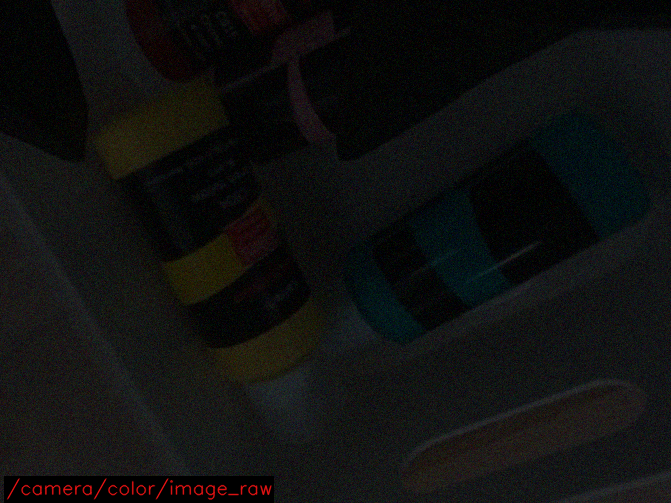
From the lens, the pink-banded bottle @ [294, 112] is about 145 millimeters away.
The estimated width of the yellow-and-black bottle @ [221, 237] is 32 millimeters.
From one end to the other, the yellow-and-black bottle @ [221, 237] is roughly 105 millimeters.
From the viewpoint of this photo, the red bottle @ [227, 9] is 148 millimeters away.
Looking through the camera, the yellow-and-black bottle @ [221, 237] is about 132 millimeters away.
